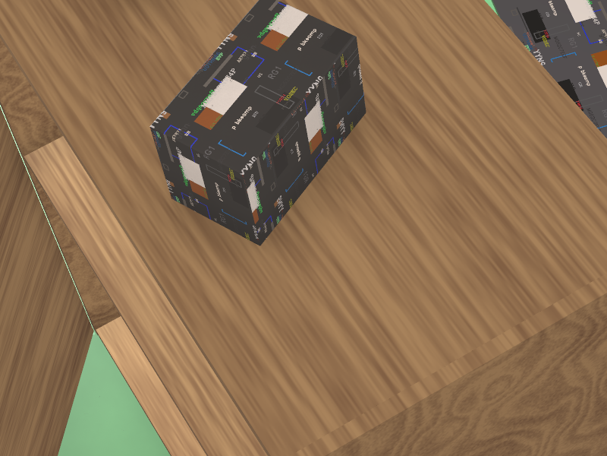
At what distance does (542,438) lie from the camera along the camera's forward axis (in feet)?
3.613

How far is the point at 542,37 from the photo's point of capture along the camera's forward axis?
3.011 metres

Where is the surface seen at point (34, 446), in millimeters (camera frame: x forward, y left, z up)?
(1578, 245, -199)

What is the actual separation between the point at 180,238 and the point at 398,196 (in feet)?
0.440

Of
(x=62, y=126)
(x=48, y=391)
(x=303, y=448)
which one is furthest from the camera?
(x=48, y=391)

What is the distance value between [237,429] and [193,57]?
1.041 ft

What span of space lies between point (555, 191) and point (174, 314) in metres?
0.423

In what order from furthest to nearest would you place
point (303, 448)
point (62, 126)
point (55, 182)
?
point (55, 182) > point (62, 126) > point (303, 448)

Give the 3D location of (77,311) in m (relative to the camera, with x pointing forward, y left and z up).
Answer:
(1.659, 0.217, -0.080)

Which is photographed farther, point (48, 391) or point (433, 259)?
point (48, 391)

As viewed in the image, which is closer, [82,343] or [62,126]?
[62,126]

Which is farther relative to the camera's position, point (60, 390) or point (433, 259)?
point (60, 390)

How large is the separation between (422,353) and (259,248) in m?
0.122

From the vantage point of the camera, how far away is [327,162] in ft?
3.495

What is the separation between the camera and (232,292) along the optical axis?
1.021m

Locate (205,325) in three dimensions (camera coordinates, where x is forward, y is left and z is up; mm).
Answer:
(1011, 57, -57)

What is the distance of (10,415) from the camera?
4.946 ft

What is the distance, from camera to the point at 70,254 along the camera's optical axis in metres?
1.598

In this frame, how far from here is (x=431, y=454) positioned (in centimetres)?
102.8

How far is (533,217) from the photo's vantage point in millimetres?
1027

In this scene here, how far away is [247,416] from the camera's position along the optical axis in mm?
975

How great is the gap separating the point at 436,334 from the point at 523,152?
0.449 ft

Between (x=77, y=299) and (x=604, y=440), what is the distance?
25.76 inches
